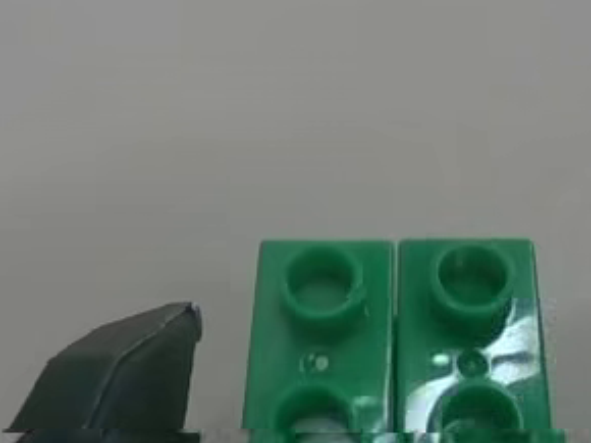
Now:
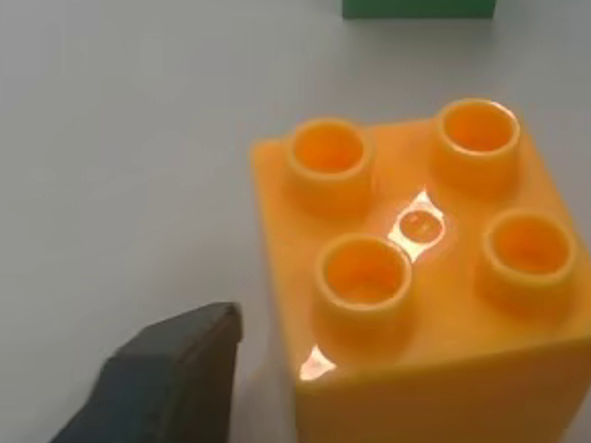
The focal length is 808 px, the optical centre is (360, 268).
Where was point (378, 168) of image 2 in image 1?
moved
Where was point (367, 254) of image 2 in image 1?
moved
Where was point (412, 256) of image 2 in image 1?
moved
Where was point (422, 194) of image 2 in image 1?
moved
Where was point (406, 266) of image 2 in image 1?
moved
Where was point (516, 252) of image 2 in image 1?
moved
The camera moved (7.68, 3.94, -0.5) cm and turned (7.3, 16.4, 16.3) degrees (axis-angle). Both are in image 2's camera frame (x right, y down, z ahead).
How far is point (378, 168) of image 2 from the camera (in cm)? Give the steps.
Match in image 1: it moved, so can't triangulate
Depth ≈ 9.4 cm
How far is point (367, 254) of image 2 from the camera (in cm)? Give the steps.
Match in image 1: it moved, so can't triangulate
Depth ≈ 8.0 cm
